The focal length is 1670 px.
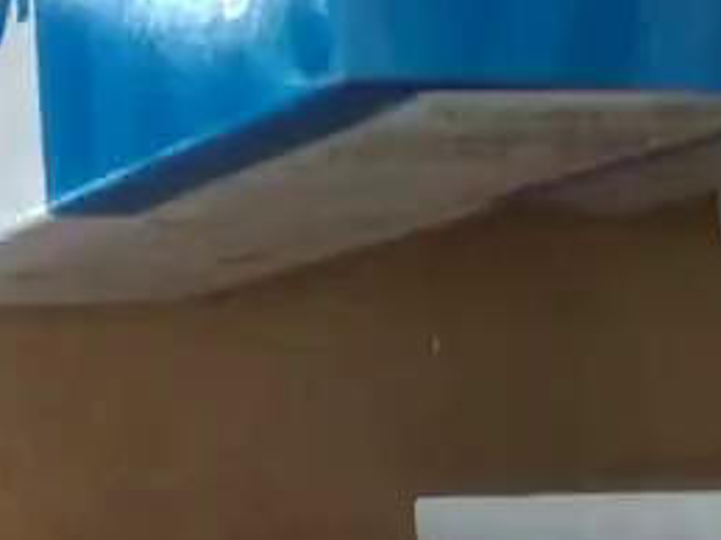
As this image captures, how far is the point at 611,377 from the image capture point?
0.412m

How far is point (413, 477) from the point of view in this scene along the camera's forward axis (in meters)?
0.382

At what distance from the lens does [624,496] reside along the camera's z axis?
1.027 ft

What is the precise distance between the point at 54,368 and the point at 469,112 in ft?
0.658

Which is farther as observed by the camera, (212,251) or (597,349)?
(597,349)

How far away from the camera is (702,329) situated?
0.428 metres

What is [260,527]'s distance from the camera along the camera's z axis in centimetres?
36.2

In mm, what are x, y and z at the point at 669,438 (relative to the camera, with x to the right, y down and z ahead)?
(76, 41, 418)

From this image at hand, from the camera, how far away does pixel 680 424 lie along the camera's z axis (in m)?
0.421

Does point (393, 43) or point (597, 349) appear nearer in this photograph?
point (393, 43)

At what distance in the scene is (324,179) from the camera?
0.196 metres

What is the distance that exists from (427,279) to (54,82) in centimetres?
19.4

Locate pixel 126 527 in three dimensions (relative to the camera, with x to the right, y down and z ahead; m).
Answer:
(-0.048, 0.053, 0.347)

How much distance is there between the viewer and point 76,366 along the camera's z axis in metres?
0.347

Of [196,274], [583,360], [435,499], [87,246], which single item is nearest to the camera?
[87,246]

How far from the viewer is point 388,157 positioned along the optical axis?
0.601ft

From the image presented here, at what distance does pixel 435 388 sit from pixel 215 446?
0.057 metres

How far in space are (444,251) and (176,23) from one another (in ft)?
0.742

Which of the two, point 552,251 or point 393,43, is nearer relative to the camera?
point 393,43

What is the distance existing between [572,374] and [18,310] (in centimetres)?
13.8

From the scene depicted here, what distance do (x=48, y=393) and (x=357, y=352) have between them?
0.240ft

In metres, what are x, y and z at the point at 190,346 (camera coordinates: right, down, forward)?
(-0.036, 0.016, 0.360)

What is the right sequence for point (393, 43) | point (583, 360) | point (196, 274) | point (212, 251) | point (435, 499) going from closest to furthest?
point (393, 43), point (212, 251), point (196, 274), point (435, 499), point (583, 360)
